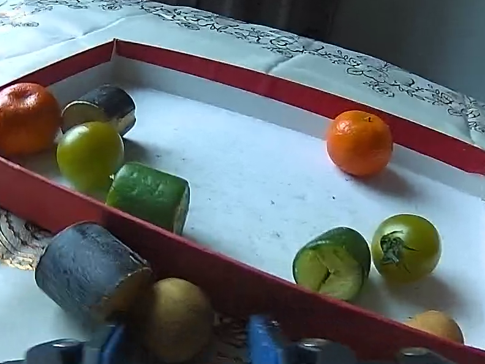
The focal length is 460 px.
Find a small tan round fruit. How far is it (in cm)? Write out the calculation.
Position in the image: (178, 322)
Endpoints: (155, 358), (197, 286)
Size in the image = √((197 - 155)² + (358 - 286)²) = 83 px
Actual size ≈ 2.9 cm
Depth = focal length · actual size / size in the image = 460 · 2.9 / 83 = 16.1 cm
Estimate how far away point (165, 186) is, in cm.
19.0
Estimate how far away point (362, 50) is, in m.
1.145
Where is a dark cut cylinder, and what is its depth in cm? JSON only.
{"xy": [83, 276], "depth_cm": 15.2}
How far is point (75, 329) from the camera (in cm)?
16.8
